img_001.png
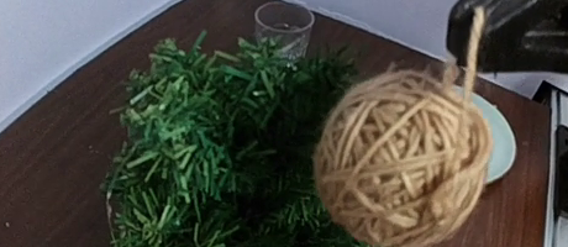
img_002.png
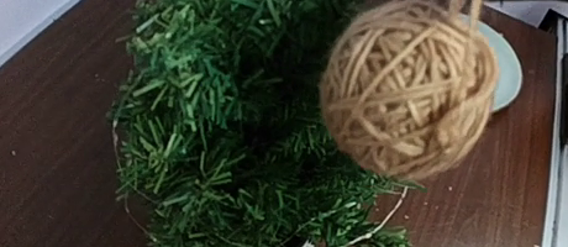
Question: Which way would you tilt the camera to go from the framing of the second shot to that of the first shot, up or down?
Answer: up

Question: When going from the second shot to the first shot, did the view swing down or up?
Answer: up

